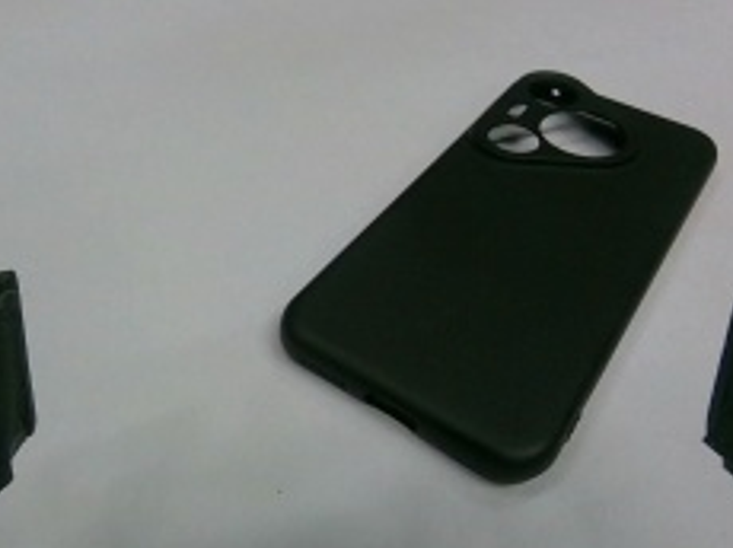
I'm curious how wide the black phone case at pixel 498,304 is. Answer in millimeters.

76 mm

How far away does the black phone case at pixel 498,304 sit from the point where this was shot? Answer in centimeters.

18.8 cm

